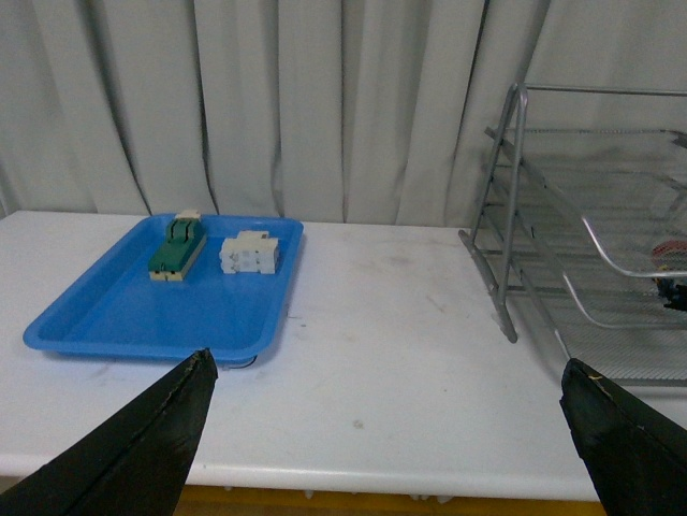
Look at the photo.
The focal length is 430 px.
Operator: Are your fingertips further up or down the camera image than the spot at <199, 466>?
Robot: Up.
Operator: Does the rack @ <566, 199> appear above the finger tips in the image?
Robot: Yes.
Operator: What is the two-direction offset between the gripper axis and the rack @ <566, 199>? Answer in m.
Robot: 0.194 m right / 0.073 m down.
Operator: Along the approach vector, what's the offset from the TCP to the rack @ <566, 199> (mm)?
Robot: 286 mm.
